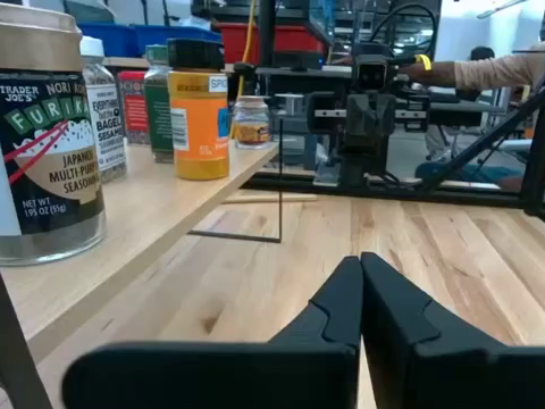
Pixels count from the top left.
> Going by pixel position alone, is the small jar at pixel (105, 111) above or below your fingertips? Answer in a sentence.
In the picture, the small jar at pixel (105, 111) is above the fingertips.
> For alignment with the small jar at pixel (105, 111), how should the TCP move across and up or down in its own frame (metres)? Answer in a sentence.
The alignment correction needed for the small jar at pixel (105, 111) in the gripper's own frame is 0.187 metres to the left and 0.029 metres up.
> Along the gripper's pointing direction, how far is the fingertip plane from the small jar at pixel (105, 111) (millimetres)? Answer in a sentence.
The axial distance from the jaws to the small jar at pixel (105, 111) is 199 millimetres.
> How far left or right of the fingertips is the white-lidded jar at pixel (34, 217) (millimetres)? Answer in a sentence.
Relative to the jaws, the side-to-side position of the white-lidded jar at pixel (34, 217) is 150 millimetres to the left.
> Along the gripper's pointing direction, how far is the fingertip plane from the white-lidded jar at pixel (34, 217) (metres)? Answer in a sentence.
The approach-axis offset between the TCP and the white-lidded jar at pixel (34, 217) is 0.064 metres.
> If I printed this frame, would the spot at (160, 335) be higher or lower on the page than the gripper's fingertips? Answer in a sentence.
In the frame, the spot at (160, 335) appears lower than the gripper's fingertips.
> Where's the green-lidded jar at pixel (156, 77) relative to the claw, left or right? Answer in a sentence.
Relative to the gripper, the green-lidded jar at pixel (156, 77) is on the left.
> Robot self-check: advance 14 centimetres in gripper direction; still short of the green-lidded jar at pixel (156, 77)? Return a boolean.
true
